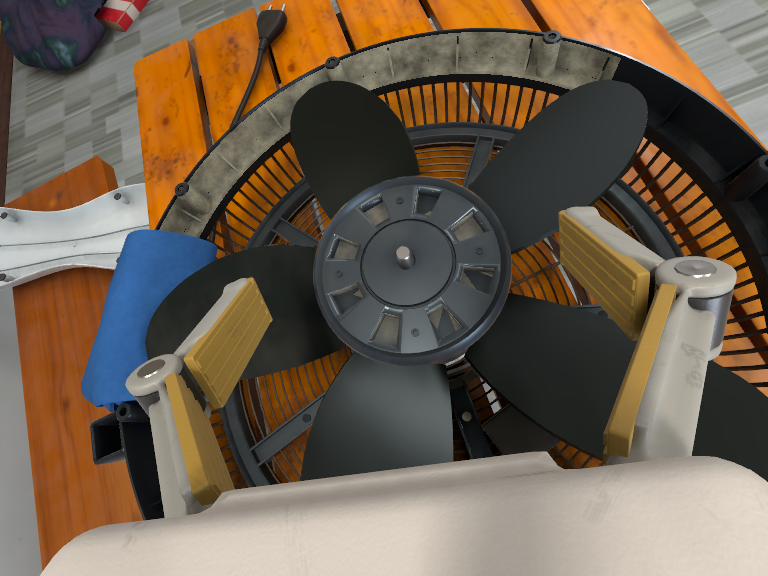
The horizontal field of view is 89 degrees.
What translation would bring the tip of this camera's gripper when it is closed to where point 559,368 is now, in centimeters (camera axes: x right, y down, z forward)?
(8.4, 4.9, 3.3)

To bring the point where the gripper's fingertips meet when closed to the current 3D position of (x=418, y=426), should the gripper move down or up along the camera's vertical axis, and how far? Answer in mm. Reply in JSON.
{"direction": "down", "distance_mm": 85}

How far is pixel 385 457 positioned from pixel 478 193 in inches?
6.87

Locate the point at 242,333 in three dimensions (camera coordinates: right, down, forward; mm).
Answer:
(-59, 19, 162)

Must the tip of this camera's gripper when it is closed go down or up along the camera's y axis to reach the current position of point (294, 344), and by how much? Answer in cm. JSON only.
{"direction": "down", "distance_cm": 4.3}

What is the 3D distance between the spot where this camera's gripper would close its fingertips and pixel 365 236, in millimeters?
43

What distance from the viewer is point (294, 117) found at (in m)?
0.315

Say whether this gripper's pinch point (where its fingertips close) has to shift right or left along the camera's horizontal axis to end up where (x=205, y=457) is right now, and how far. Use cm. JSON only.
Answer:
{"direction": "left", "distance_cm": 5.0}

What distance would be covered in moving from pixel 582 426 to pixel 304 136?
0.271 m

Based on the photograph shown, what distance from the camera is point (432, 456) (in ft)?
0.713

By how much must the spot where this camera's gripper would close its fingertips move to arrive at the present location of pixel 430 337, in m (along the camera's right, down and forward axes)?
(0.013, 0.030, 0.011)

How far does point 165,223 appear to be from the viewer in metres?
0.319

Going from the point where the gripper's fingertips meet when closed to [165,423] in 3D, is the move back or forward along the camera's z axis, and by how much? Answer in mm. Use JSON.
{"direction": "back", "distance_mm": 69}

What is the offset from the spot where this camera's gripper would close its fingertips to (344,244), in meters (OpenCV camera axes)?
(-0.030, -0.017, 0.042)

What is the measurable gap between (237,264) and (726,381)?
0.929 ft

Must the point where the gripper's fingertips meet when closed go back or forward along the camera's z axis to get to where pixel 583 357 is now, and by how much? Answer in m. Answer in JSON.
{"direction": "forward", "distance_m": 0.038}

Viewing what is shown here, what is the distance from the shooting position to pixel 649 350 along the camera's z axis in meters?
0.084

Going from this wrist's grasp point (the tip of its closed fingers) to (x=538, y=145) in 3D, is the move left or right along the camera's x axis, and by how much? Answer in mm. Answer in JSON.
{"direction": "right", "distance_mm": 94}

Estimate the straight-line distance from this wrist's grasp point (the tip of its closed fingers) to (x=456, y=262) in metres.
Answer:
0.033

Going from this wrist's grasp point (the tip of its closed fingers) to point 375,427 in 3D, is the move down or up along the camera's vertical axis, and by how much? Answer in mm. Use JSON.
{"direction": "down", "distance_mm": 83}
